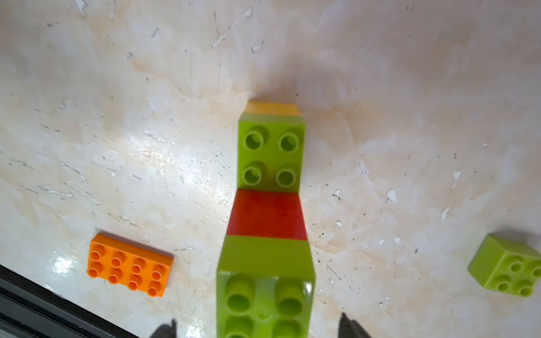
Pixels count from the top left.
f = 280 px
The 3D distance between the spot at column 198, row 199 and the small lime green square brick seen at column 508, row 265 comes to 218 mm.
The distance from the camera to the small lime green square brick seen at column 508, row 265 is 198 mm.
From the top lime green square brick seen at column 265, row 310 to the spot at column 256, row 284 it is 9 mm.
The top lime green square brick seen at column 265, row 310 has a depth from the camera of 89 mm.
